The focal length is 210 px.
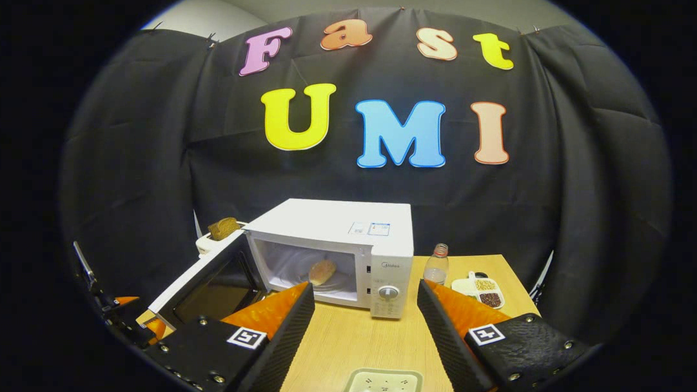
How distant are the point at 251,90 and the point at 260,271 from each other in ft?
2.861

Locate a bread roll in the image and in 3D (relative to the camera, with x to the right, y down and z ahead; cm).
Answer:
(322,271), at (-7.4, 23.6, 53.1)

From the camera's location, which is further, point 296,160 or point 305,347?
point 296,160

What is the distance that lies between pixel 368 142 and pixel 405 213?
0.370m

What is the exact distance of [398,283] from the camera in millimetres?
385

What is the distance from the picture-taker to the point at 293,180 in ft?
2.808

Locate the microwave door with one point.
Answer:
(204,289)

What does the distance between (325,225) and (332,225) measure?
0.015 metres

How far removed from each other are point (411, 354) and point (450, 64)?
3.690 ft

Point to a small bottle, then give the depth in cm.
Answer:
(437, 264), 43.7 cm

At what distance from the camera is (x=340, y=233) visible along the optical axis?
0.444 meters

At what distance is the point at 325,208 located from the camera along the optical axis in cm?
61.1

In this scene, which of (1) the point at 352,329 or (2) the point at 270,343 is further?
(1) the point at 352,329

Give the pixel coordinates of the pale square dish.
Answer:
[382,391]

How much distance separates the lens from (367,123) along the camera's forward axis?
756mm

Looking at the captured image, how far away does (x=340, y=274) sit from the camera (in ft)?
1.840

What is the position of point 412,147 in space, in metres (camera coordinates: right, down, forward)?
(0.244, -0.215, 0.750)

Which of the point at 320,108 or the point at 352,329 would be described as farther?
the point at 320,108

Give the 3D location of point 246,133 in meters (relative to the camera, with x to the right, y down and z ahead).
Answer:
(-0.472, -0.326, 0.829)

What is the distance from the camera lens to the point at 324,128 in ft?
2.563

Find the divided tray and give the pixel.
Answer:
[481,290]

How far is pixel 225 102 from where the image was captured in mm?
795
